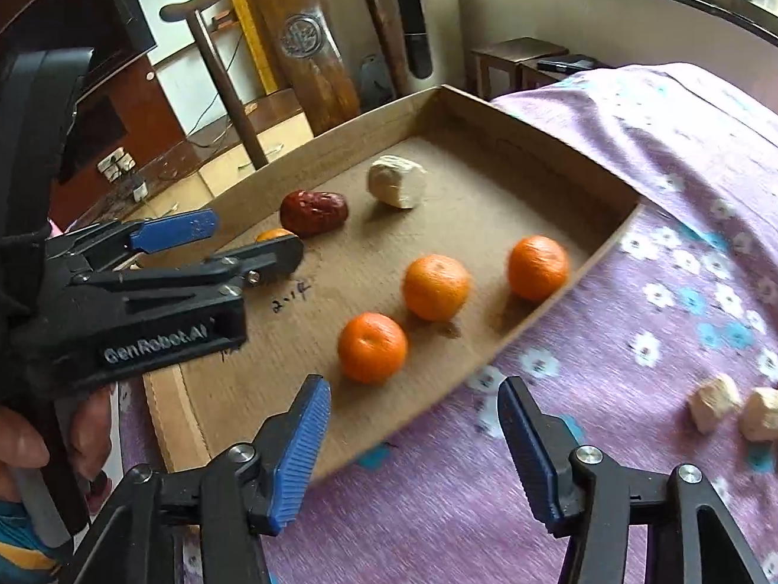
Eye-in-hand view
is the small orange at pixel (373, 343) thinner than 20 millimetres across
no
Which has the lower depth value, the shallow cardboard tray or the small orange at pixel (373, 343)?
small orange
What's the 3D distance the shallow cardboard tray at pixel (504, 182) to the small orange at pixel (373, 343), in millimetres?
162
